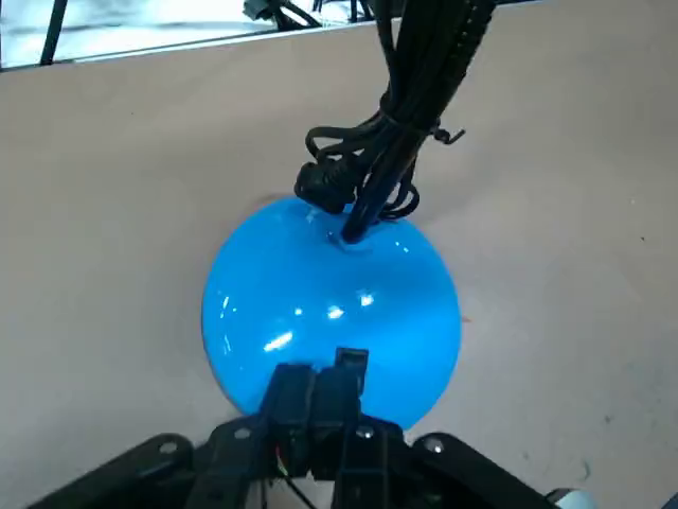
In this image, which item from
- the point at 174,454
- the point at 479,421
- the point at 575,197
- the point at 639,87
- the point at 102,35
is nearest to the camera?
the point at 174,454

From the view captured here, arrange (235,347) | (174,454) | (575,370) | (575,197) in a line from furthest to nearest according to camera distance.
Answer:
(575,197) > (575,370) > (235,347) > (174,454)

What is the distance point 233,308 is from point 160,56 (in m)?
0.177

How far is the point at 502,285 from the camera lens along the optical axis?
0.258m

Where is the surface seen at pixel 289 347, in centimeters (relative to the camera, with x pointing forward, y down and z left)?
(20.4, 4.4, 2.6)

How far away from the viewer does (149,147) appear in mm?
237

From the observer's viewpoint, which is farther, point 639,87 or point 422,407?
point 639,87

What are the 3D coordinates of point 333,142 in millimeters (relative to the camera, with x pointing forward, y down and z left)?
(262, -74, 6)

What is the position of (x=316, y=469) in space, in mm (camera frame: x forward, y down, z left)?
(115, 59, 7)

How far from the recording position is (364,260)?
22.4 centimetres

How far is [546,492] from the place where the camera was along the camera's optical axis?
216mm

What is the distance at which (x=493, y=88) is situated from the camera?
1.070 ft

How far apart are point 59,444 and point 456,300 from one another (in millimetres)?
204

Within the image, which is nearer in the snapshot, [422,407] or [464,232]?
[422,407]

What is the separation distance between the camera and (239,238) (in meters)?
0.218

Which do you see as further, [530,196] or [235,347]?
[530,196]

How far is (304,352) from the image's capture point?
20.5cm

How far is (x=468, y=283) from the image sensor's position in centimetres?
25.2

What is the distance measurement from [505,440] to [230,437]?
0.177m

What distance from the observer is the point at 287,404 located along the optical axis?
118 mm

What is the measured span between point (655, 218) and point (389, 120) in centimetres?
28.4

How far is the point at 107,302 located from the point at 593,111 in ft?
1.273

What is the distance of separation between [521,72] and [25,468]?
411 millimetres
